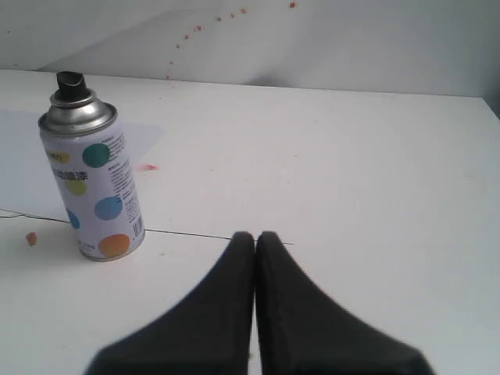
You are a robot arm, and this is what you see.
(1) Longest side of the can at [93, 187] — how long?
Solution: I'd guess 17.0 cm.
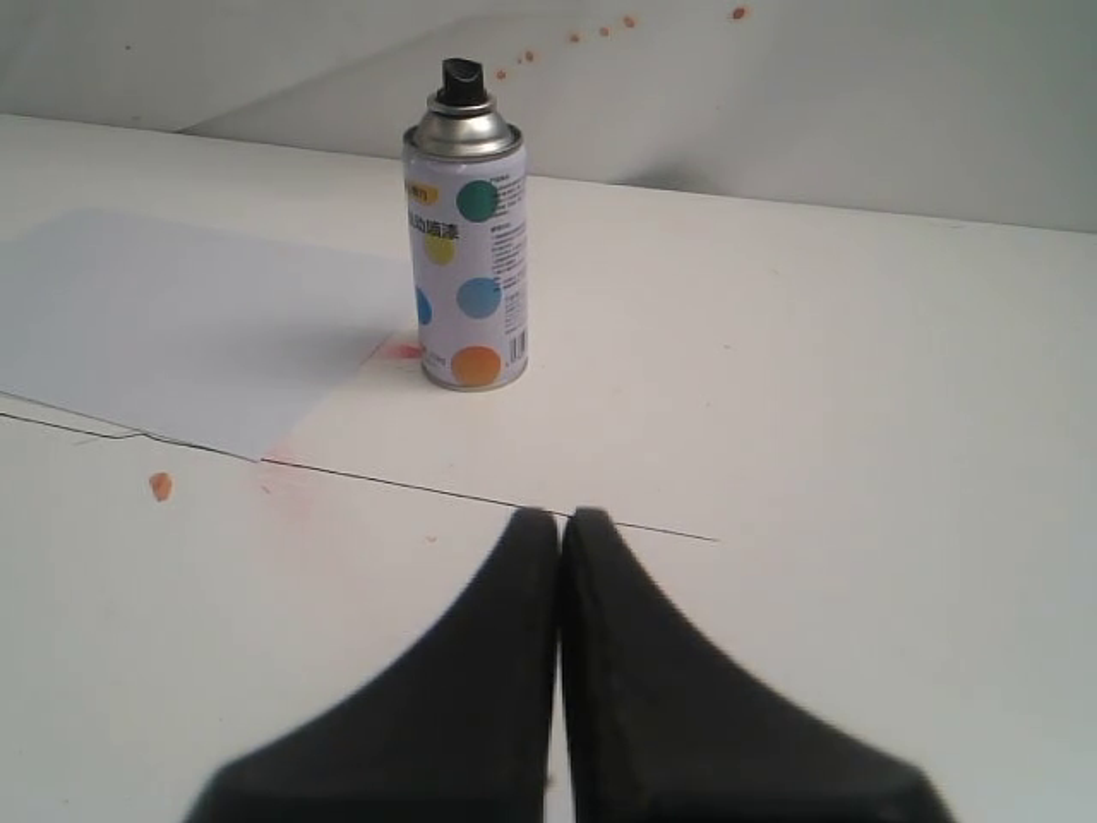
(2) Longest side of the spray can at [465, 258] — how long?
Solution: I'd guess 16.8 cm.
